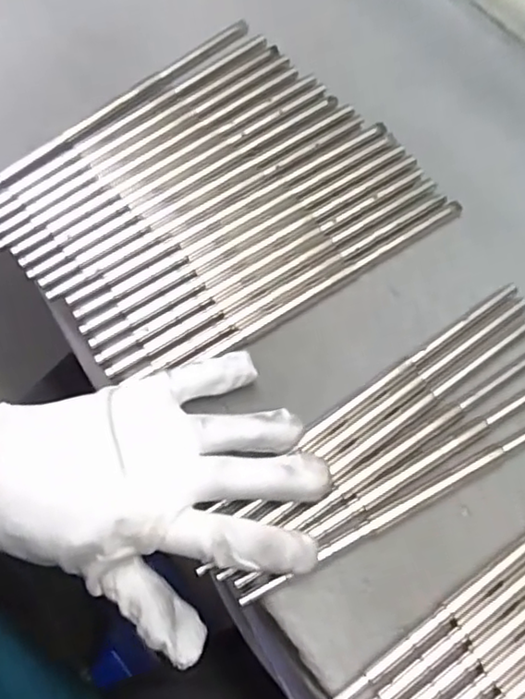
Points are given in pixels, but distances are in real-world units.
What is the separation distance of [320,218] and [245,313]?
0.241ft

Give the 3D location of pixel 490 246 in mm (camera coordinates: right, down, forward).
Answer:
(126, -56, 370)

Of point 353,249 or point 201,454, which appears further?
point 353,249

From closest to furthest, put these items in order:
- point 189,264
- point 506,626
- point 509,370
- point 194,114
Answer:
point 506,626
point 509,370
point 189,264
point 194,114

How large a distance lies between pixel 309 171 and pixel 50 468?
0.745ft

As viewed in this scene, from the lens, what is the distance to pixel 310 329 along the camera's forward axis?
35.1cm

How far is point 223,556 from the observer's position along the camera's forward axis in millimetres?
280

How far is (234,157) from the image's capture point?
0.400m

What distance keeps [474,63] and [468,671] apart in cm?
35.5

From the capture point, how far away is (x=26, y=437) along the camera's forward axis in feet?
0.951

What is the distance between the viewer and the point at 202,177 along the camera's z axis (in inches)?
15.54

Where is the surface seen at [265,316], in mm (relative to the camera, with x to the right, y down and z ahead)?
(1, -17, 353)

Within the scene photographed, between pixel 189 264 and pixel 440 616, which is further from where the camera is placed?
pixel 189 264

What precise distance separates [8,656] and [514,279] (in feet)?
1.004

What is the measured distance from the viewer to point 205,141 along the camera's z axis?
40.4 cm

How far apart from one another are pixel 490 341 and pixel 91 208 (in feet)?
0.778

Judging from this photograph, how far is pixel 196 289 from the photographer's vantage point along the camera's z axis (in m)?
0.360

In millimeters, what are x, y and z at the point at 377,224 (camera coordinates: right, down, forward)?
(64, -69, 376)

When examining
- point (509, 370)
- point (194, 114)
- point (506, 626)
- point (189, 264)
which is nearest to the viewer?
point (506, 626)

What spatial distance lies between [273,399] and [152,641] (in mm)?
126

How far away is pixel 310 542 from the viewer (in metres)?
0.288

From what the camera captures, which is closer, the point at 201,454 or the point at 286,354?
the point at 201,454

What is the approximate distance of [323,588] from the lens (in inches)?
11.62
